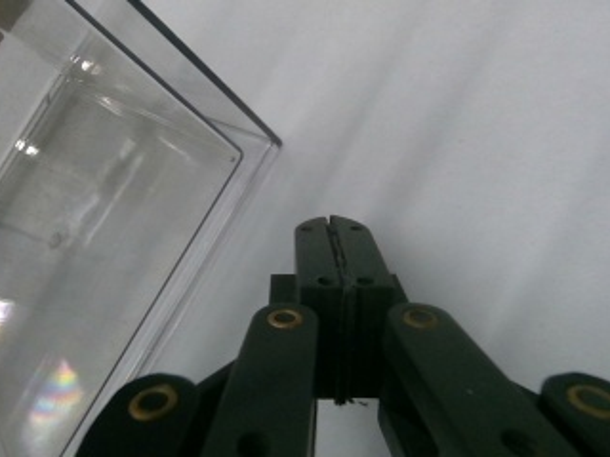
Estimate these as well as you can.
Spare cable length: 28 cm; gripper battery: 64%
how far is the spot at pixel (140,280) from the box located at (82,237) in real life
51 mm
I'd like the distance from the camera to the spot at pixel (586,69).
103 mm
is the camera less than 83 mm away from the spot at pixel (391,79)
no
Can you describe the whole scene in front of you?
Your dark gripper reaches in from the bottom of the view, with its fingers together and brass-coloured rings at its joints. A transparent, straight-sided container sits at the left, catching bright reflections and a small rainbow patch of light. The rest of the view is a pale, mostly bare surface with soft shadows.
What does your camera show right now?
A black gripper with its jaws closed is over a plain white surface, next to a clear plastic container.
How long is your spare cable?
28 cm
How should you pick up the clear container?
Open your jaws and grip one of its side walls gently, so the plastic doesn't crack.
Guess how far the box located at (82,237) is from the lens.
185 mm
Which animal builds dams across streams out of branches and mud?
The beaver
